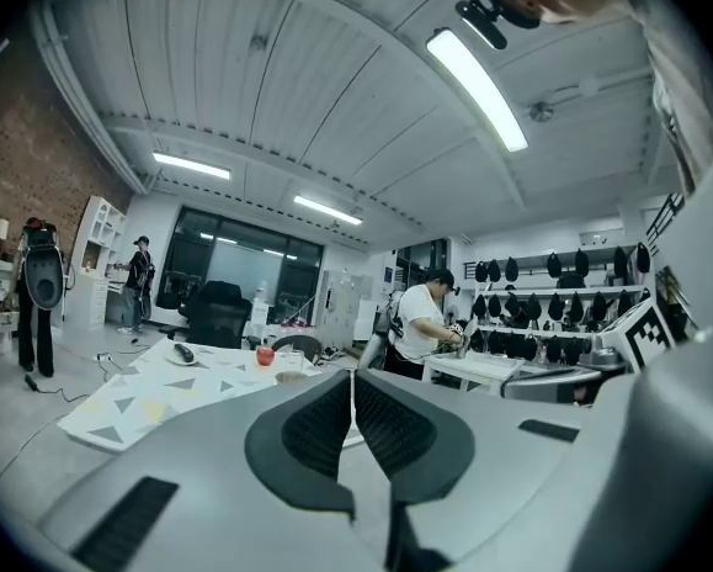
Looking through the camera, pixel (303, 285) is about 4.64 m away.
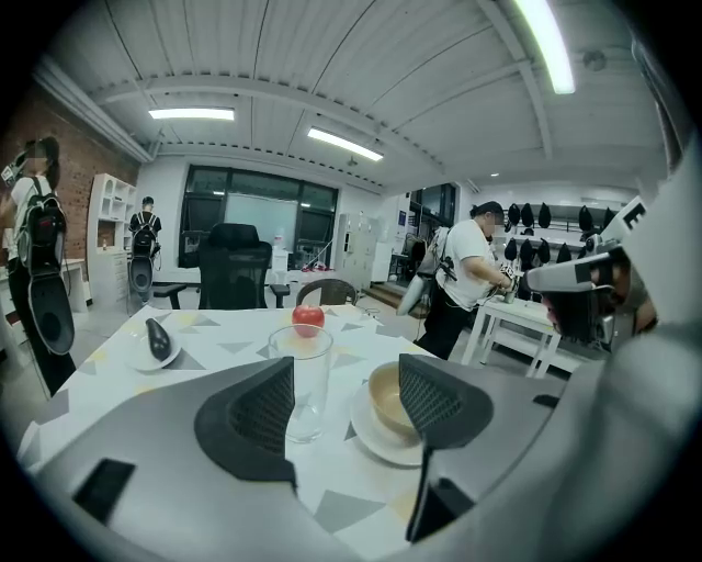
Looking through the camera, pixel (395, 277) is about 4.80 m away.
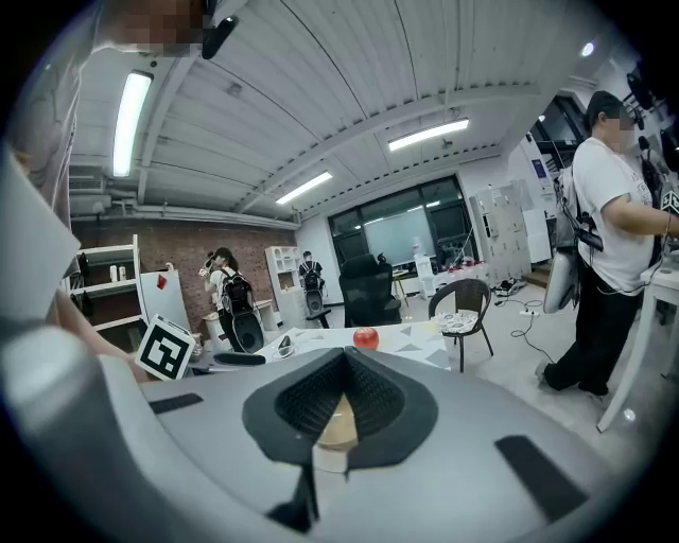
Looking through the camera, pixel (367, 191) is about 3.70 m away.
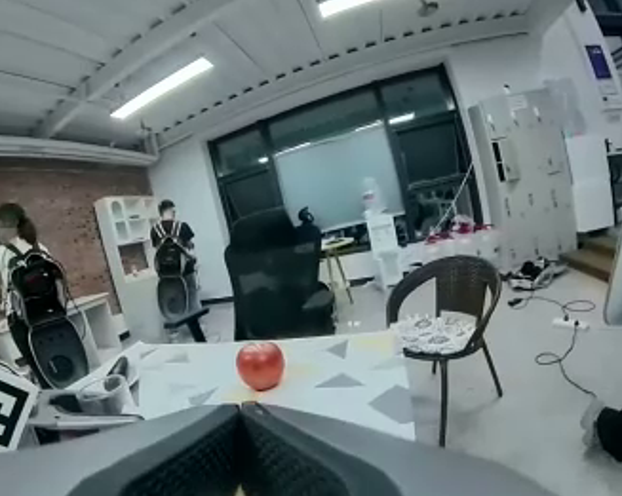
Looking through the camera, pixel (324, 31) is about 2.77 m away.
